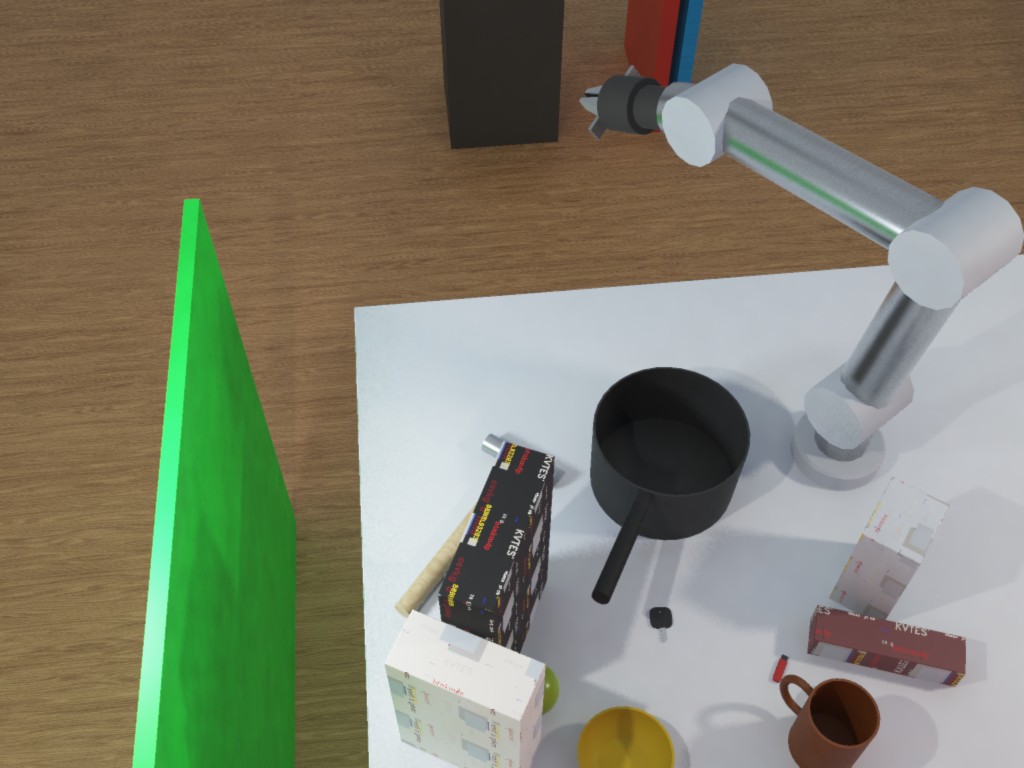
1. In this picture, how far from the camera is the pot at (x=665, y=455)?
1.55 m
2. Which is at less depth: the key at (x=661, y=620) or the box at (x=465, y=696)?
the box
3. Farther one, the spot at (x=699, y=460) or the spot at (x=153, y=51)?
the spot at (x=153, y=51)
